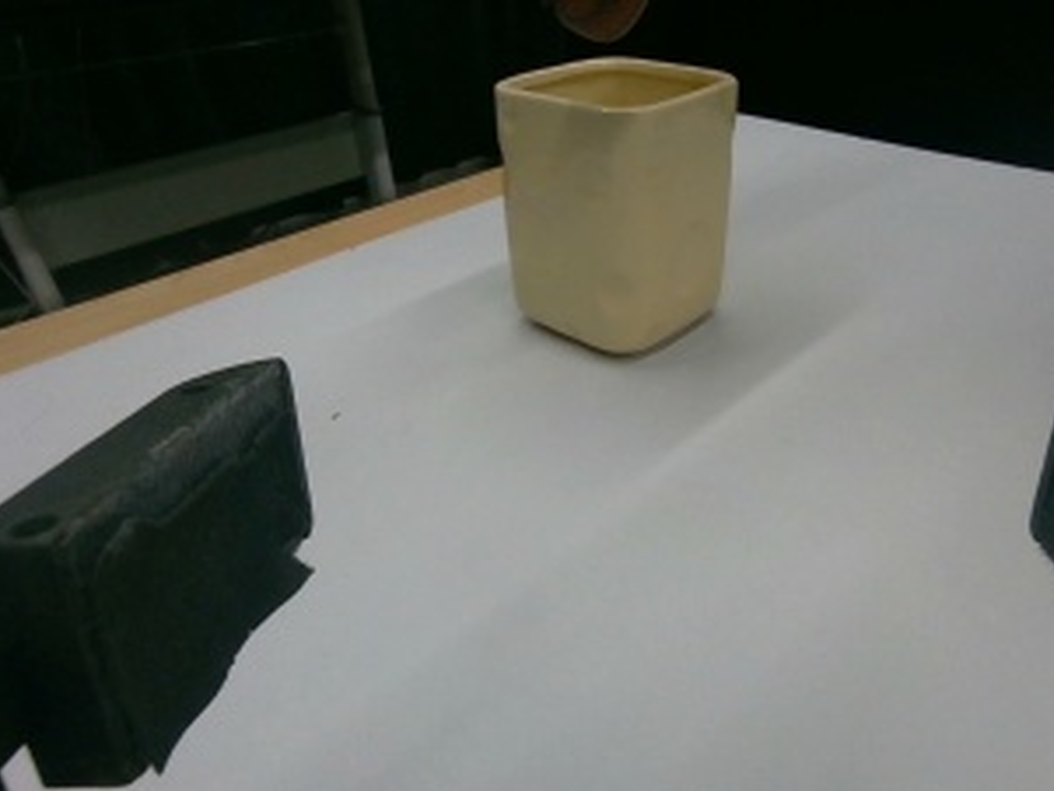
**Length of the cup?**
It measures roughly 13.9 centimetres.

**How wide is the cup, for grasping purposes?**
roughly 9.7 centimetres

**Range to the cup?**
29.9 centimetres.

